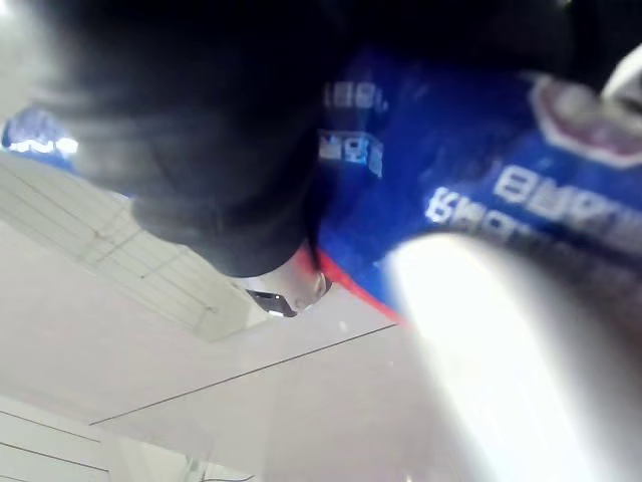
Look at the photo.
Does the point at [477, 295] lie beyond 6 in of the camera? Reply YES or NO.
NO
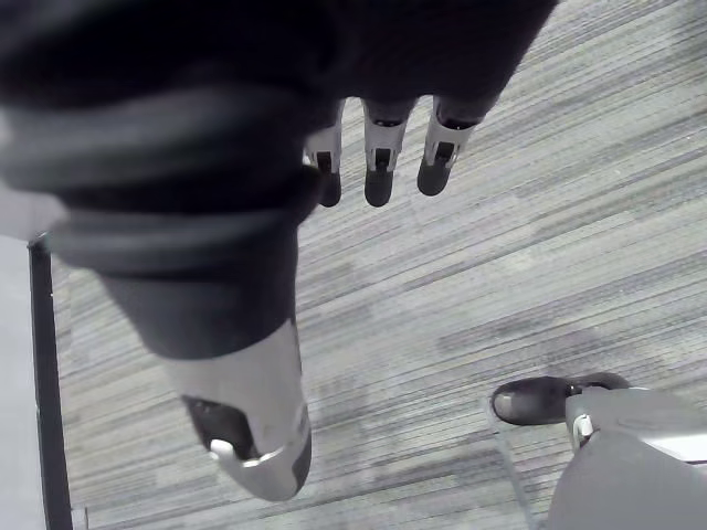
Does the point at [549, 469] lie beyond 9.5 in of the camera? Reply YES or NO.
YES
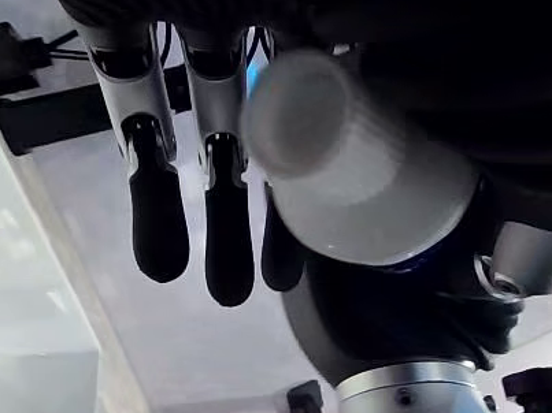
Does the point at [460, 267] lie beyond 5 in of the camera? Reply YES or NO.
YES
